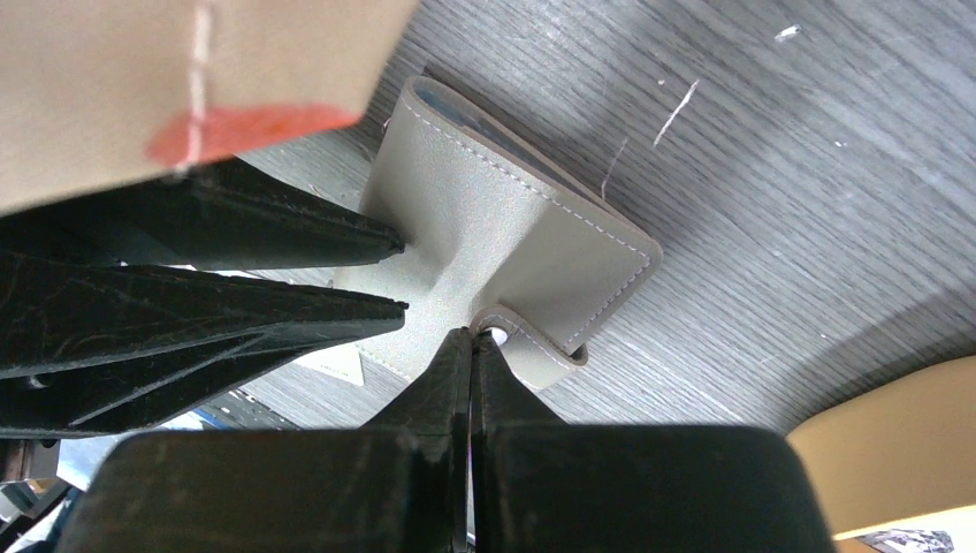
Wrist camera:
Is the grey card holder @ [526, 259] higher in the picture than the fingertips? yes
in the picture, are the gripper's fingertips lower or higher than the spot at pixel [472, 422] higher
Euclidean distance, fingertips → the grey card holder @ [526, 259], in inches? approximately 1.3 inches
